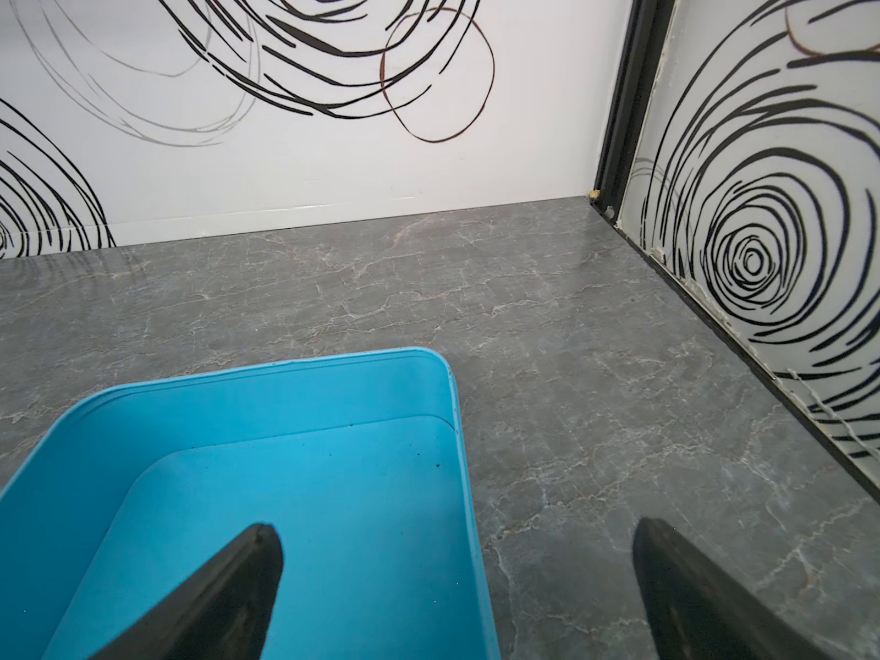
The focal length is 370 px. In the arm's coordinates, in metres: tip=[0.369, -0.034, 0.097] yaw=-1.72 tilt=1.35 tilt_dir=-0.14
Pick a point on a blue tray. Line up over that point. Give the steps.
Blue tray: pixel (322, 447)
Spot straight below the gripper: (461, 636)
Offset right in the image ~ -0.079 m
Offset up in the image ~ 0.083 m
Image right, in the arm's axes = (cos(yaw), sin(yaw)) = (cos(-1.72), sin(-1.72)) = (-0.149, -0.989)
Image up, in the arm's axes = (-sin(yaw), cos(yaw)) = (0.989, -0.149)
Move = offset right * image right + offset up * image up = -0.079 * (-0.149, -0.989) + 0.083 * (0.989, -0.149) = (0.094, 0.066) m
Goal = tip + move = (0.369, -0.034) + (0.094, 0.066) = (0.463, 0.032) m
Length of the move = sqrt(0.094**2 + 0.066**2) = 0.115 m
Lined up to begin with (within 0.02 m)? 0.115 >= 0.02, so no
